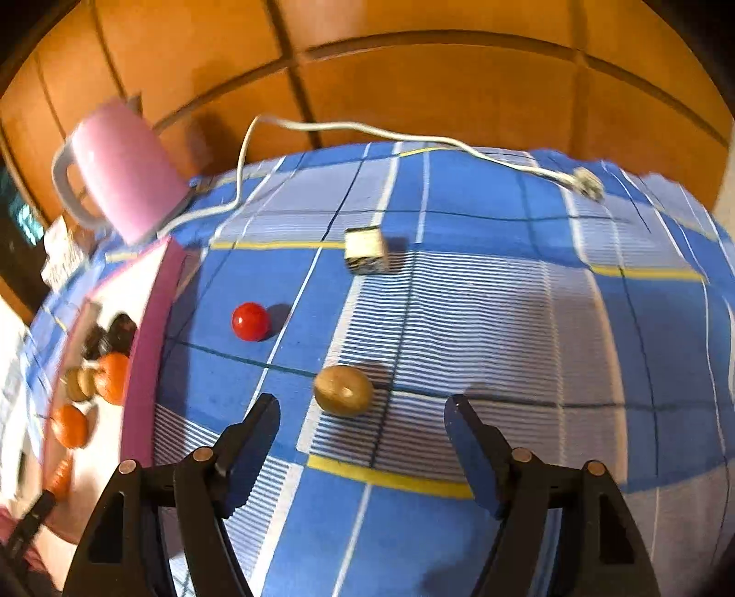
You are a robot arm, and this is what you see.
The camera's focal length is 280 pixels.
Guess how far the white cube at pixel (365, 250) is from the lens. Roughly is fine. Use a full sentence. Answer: The distance between the lens and the white cube at pixel (365, 250) is 18 cm.
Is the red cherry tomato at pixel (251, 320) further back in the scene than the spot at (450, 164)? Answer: no
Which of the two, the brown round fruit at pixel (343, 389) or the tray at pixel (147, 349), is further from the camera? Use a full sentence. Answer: Out of the brown round fruit at pixel (343, 389) and the tray at pixel (147, 349), the one further from the camera is the tray.
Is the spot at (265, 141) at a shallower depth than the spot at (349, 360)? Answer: no
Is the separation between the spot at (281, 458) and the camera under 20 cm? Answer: yes
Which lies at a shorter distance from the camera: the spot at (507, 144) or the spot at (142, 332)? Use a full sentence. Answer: Of the two, the spot at (507, 144) and the spot at (142, 332), the one nearest the camera is the spot at (142, 332).
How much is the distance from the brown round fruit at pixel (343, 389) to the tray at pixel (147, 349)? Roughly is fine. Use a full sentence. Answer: The distance separating the brown round fruit at pixel (343, 389) and the tray at pixel (147, 349) is roughly 16 cm.
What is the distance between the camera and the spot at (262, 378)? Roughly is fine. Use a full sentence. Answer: From the viewpoint of this photo, the spot at (262, 378) is 16 cm away.
